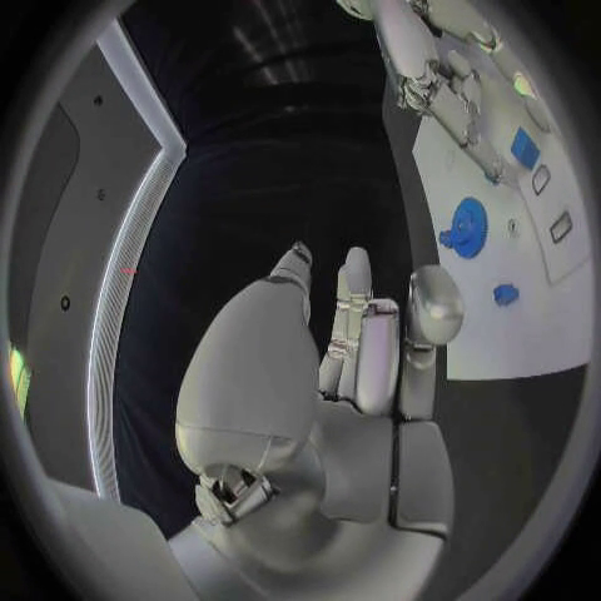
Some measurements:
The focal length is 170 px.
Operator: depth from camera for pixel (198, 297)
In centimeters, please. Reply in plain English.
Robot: The z-distance from the camera to pixel (198, 297) is 79.1 centimeters.
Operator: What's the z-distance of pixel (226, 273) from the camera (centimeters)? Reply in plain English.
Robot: Along the camera's viewing axis, pixel (226, 273) is 79.3 centimeters out.
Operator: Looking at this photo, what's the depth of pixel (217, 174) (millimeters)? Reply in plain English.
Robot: In this image, the depth of pixel (217, 174) is roughly 968 millimeters.
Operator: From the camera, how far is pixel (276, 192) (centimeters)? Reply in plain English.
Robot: Pixel (276, 192) lies at roughly 85.0 centimeters from the camera.
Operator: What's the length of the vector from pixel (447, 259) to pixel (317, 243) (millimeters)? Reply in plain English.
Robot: A string stretched from pixel (447, 259) to pixel (317, 243) would measure 604 millimeters.
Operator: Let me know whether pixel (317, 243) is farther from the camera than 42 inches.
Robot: no
